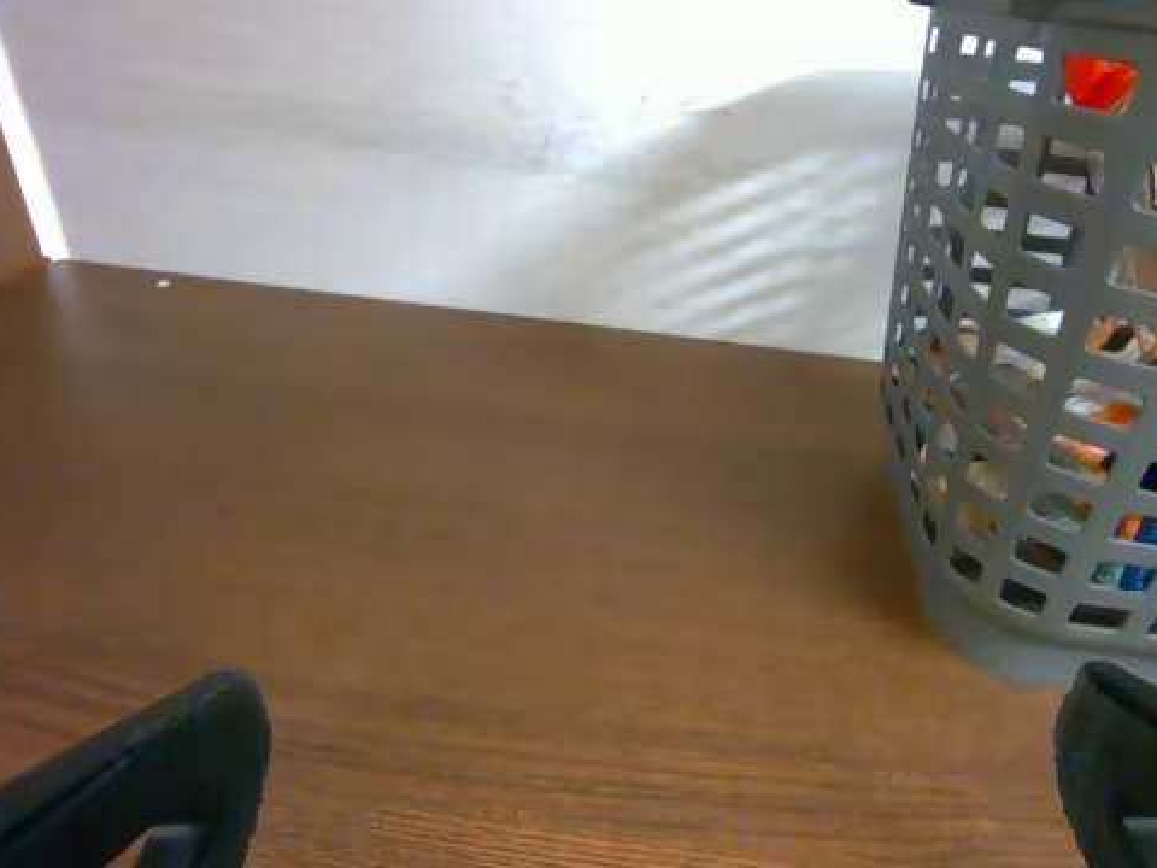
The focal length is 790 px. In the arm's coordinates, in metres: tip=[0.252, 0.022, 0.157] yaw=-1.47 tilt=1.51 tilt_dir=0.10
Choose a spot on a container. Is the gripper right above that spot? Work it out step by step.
Container: pixel (967, 459)
Going straight down, the gripper lands: below the image
Error right in the image ~ 0.120 m
Error up in the image ~ 0.194 m
Image right, in the arm's axes = (cos(yaw), sin(yaw)) = (cos(-1.47), sin(-1.47)) = (0.101, -0.995)
Image up, in the arm's axes = (-sin(yaw), cos(yaw)) = (0.995, 0.101)
Move = error right * image right + error up * image up = 0.120 * (0.101, -0.995) + 0.194 * (0.995, 0.101) = (0.205, -0.100) m
Target = tip + move = (0.252, 0.022) + (0.205, -0.100) = (0.457, -0.078) m
Length of the move = sqrt(0.205**2 + (-0.100)**2) = 0.228 m
Lined up (within 0.02 m)? 0.228 >= 0.02, so no
